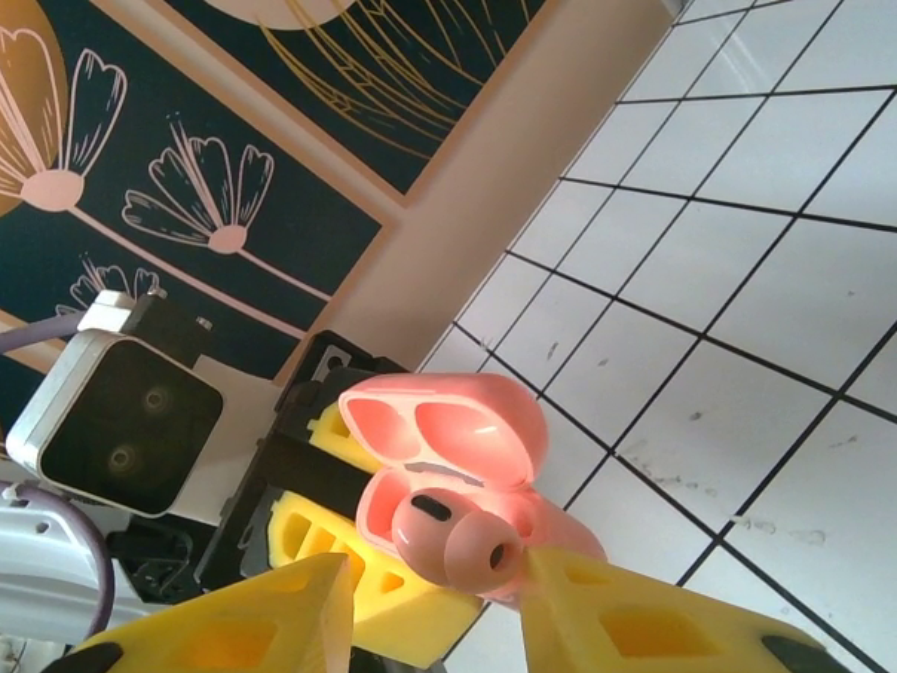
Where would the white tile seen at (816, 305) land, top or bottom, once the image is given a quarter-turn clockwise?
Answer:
Bottom.
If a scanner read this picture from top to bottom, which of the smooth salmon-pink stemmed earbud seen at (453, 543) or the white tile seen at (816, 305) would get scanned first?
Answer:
The white tile.
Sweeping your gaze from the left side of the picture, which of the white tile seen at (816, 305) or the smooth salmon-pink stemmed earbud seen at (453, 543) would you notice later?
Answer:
The white tile.
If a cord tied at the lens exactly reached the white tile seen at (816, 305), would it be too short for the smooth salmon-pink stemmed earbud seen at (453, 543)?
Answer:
No.
